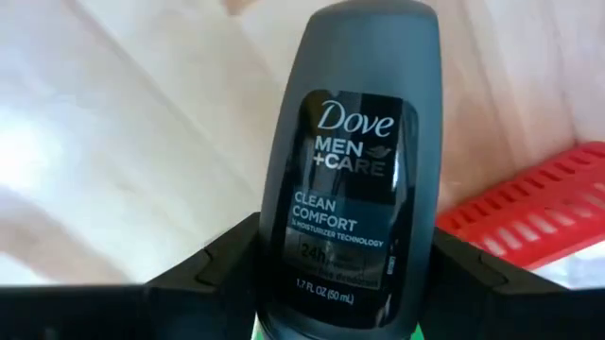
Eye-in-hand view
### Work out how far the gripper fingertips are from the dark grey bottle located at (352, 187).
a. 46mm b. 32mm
a

